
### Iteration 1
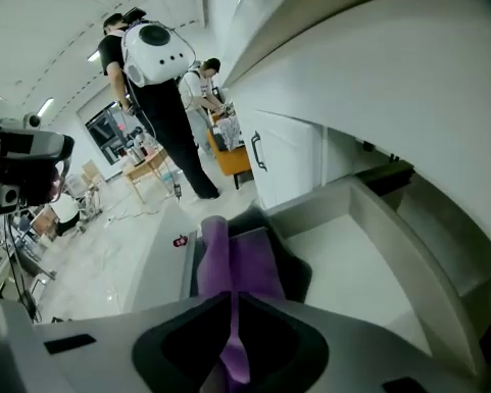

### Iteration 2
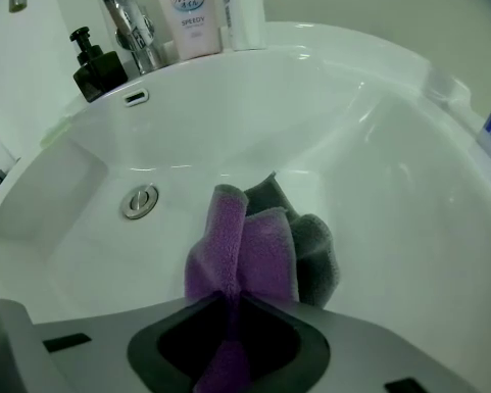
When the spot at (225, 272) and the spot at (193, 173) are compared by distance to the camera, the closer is the spot at (225, 272).
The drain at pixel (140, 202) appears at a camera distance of 0.208 meters.
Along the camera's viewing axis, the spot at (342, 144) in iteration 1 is 0.174 meters out.
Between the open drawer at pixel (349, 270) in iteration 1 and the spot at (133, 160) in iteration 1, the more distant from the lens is the spot at (133, 160) in iteration 1.
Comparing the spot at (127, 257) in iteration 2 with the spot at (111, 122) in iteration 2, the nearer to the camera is the spot at (127, 257) in iteration 2.
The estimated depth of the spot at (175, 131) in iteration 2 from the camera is 0.196 meters.
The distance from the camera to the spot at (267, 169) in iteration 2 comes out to 0.199 meters.
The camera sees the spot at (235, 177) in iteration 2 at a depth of 0.212 meters.
